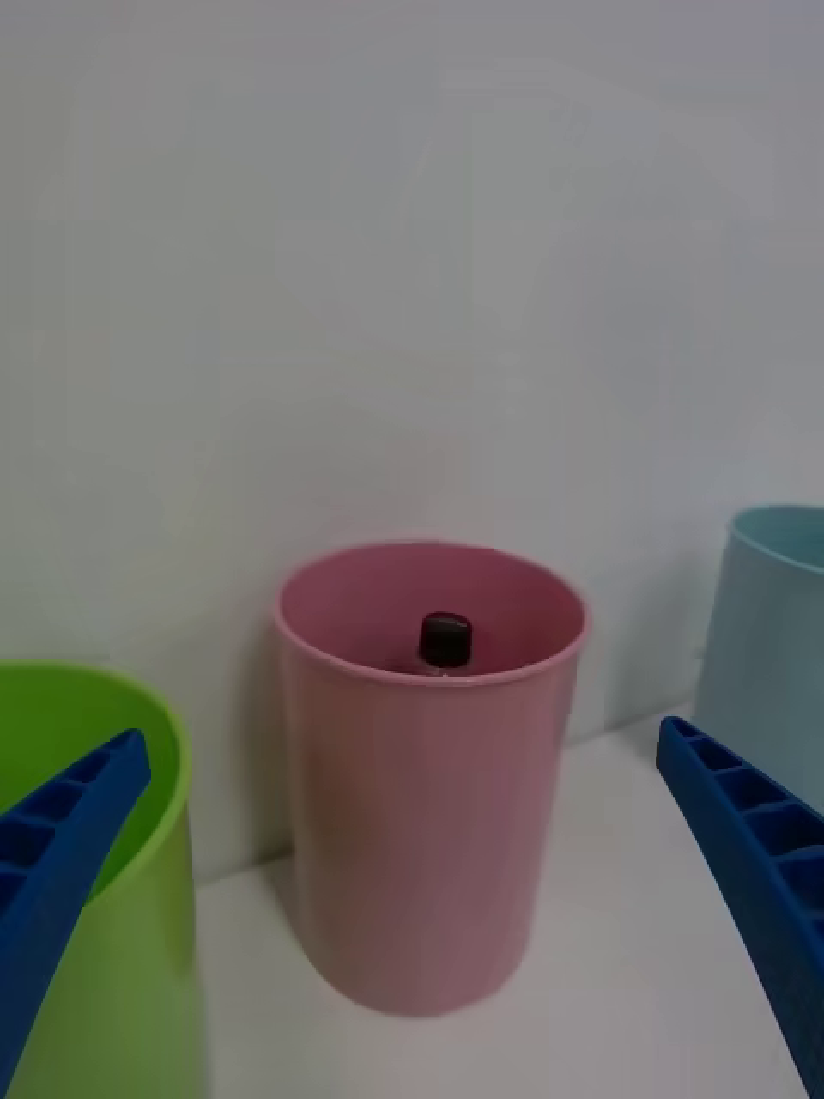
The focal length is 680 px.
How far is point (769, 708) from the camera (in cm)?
45.9
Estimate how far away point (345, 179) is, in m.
0.35
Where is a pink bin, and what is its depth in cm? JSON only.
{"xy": [419, 842], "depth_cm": 32.5}
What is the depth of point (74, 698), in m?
0.29
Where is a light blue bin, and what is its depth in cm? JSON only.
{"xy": [763, 680], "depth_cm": 45.9}
